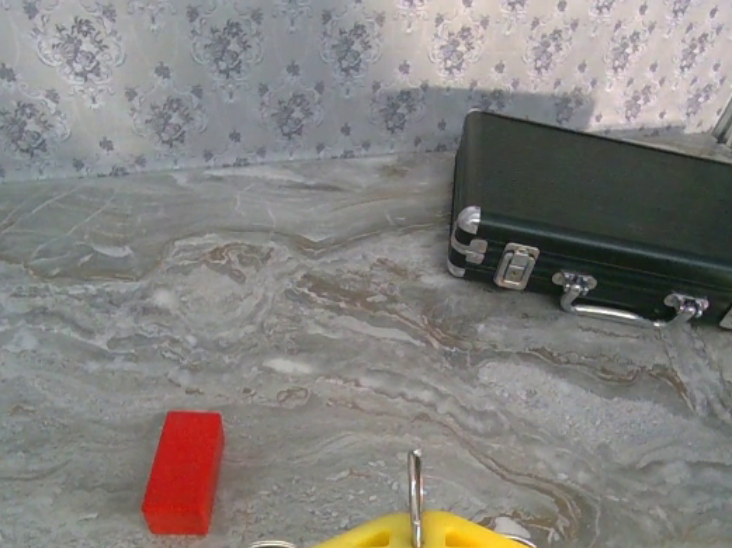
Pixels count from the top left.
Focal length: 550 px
What width must the gripper clear to close on the red block at 179,499? -> 0.032 m
At what distance from the camera does the red block at 179,499 appear? -> 0.275 m
How far does the camera sit from the black case? -> 0.436 m
What would the red block at 179,499 measure tip to tip? -> 0.065 m
